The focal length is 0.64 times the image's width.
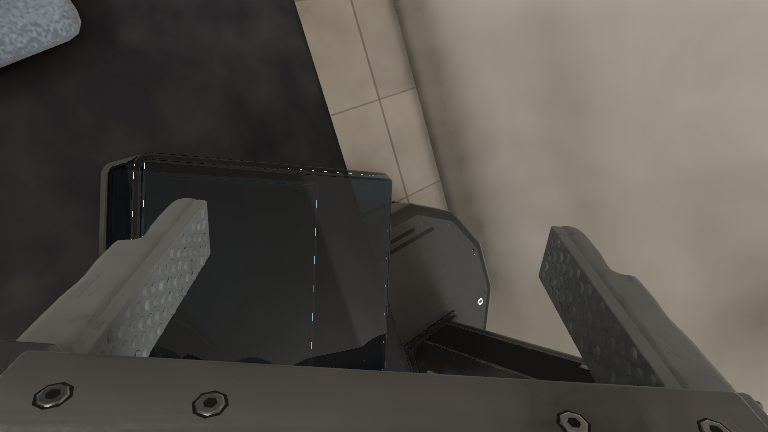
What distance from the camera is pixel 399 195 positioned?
1.49 m

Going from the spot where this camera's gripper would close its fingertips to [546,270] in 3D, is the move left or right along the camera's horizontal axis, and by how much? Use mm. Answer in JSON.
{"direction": "right", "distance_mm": 55}

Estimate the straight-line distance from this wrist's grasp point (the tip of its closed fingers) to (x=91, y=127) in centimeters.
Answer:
28.5

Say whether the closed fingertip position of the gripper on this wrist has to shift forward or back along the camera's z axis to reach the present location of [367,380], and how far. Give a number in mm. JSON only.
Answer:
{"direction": "back", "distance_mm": 90}

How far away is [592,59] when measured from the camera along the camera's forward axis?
1078mm

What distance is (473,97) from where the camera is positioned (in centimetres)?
136.4

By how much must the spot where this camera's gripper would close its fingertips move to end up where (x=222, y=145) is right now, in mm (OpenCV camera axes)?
(-131, -66, 242)

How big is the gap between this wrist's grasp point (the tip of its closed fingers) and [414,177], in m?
1.37

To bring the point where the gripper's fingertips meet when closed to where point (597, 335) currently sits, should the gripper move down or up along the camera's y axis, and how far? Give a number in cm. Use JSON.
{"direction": "down", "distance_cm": 2.3}

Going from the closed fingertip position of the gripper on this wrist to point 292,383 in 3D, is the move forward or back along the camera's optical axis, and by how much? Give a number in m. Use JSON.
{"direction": "back", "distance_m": 0.092}

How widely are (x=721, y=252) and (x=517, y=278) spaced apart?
57.0cm

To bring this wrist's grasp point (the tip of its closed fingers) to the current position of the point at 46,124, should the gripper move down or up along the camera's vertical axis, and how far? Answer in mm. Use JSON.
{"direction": "up", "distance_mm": 69}

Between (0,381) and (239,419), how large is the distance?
0.110 feet

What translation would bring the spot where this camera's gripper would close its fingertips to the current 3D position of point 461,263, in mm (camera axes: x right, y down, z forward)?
(204, 116, 1128)

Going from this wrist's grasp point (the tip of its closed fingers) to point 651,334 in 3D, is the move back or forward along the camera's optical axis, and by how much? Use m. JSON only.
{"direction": "back", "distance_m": 0.053}

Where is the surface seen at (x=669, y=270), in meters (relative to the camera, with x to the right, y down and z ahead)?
(0.652, 0.124, 1.131)

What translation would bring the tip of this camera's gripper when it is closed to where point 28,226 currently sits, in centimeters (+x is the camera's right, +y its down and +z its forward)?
(-23.5, -0.1, 16.5)

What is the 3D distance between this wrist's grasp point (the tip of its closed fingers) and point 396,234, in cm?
99.3

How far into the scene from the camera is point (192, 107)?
39.0 cm

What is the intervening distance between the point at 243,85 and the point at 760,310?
1.12 metres
